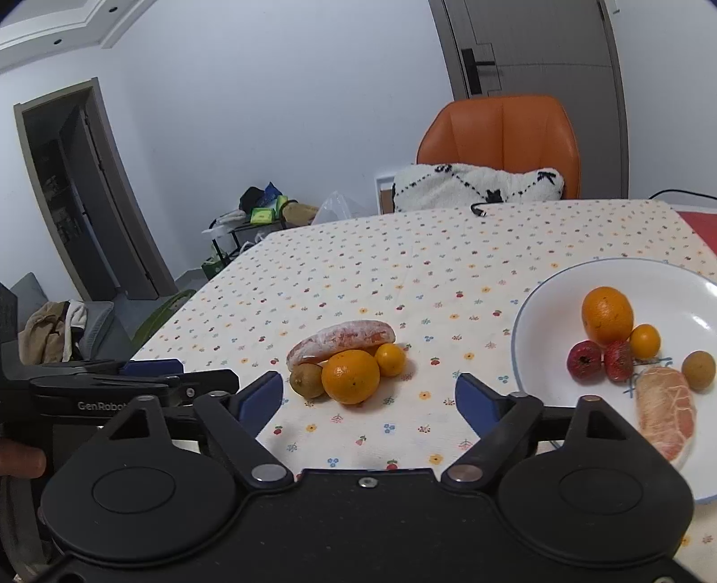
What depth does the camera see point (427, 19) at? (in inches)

Close to 46.1 in.

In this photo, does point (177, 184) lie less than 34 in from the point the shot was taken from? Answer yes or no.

no

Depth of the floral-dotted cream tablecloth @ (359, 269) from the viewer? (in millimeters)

Estimated at 401 mm.

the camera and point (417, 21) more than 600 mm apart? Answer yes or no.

yes

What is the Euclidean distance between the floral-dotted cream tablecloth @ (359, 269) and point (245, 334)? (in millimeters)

Looks like 153 mm.

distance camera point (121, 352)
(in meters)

Point (121, 352) sits about 1.268 m away.

